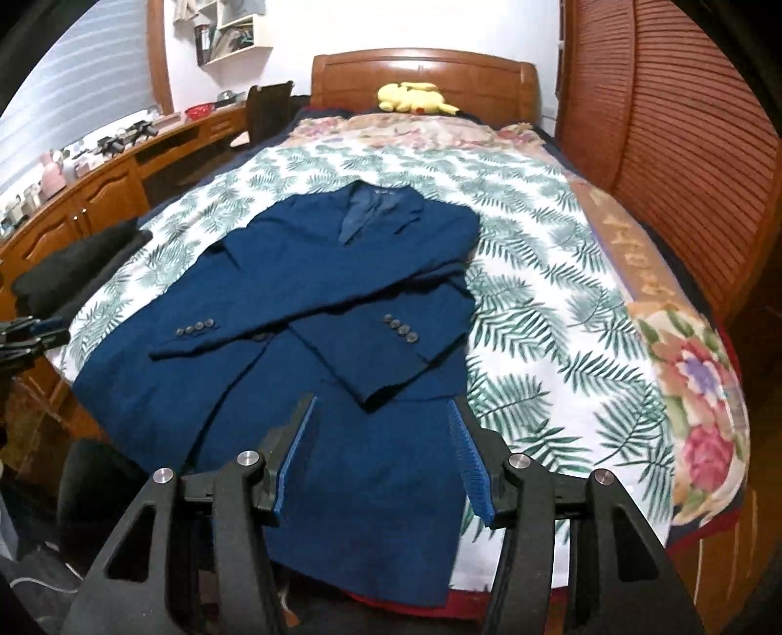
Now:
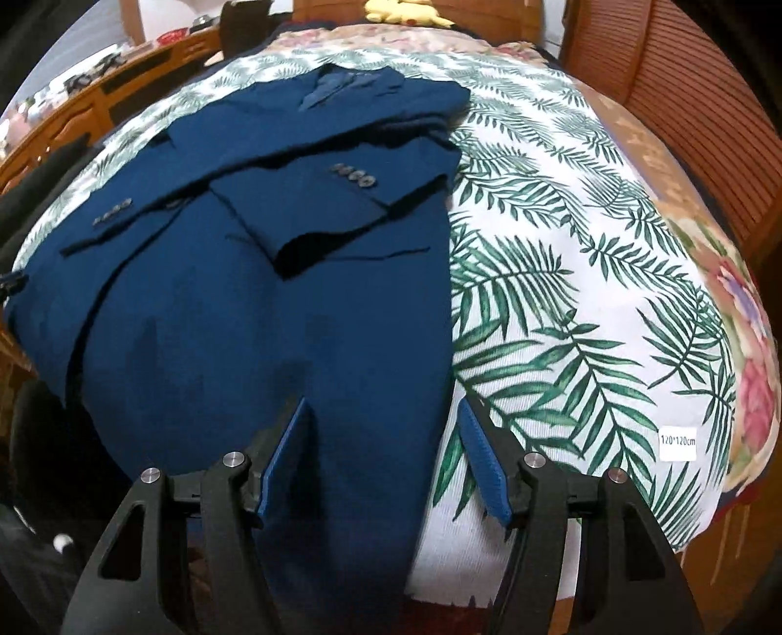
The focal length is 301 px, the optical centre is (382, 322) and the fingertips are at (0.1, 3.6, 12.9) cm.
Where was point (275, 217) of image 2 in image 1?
[358, 371]
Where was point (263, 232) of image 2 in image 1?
[352, 384]
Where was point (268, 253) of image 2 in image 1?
[358, 400]
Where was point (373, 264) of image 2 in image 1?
[420, 405]
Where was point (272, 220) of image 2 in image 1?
[356, 373]
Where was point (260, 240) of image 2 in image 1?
[351, 389]
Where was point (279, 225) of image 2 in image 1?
[363, 379]
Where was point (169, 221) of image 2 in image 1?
[260, 353]
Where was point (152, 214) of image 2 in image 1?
[241, 342]
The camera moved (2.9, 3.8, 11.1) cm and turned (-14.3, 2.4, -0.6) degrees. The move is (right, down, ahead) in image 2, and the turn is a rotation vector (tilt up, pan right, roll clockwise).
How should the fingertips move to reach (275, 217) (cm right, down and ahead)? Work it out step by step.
In image 1: (358, 371)
Lens distortion: too large to triangulate
Estimated depth ~ 16.4 cm
Right of the camera ~ -6.4 cm
Down from the camera ~ -6.3 cm
From the fingertips = (right, down, depth) - fingertips = (-6.4, -6.3, 16.4) - (0.1, 3.6, 12.9) = (-6.5, -9.9, 3.5) cm
Between the fingers? no
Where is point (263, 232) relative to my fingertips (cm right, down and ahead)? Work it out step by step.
In image 1: (352, 384)
Lens distortion: too large to triangulate
Estimated depth ~ 15.6 cm
Right of the camera ~ -6.8 cm
Down from the camera ~ -5.1 cm
From the fingertips = (right, down, depth) - fingertips = (-6.8, -5.1, 15.6) - (0.1, 3.6, 12.9) = (-6.9, -8.7, 2.7) cm
Between the fingers? no
